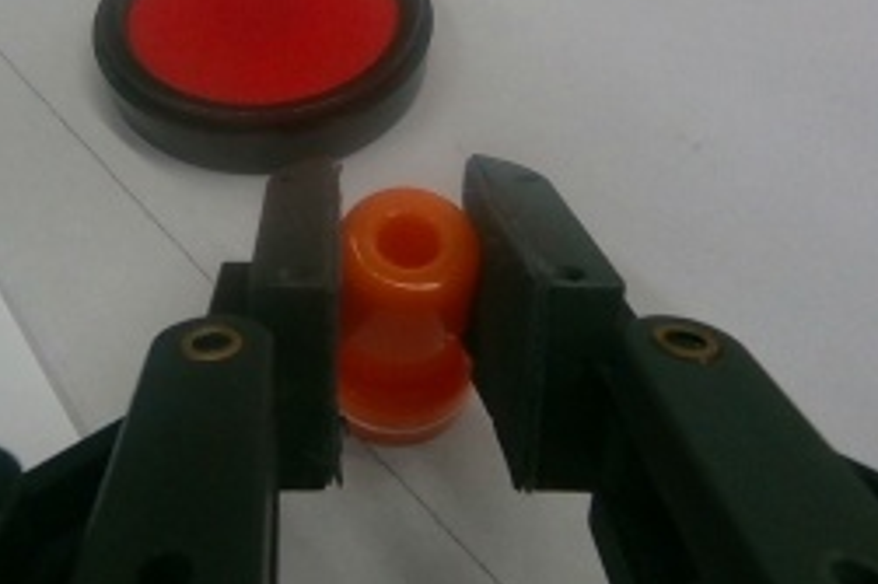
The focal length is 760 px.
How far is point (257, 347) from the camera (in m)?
0.070
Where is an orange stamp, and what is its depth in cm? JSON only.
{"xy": [400, 305], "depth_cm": 8.8}
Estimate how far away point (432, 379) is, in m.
0.091
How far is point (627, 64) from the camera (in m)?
0.160
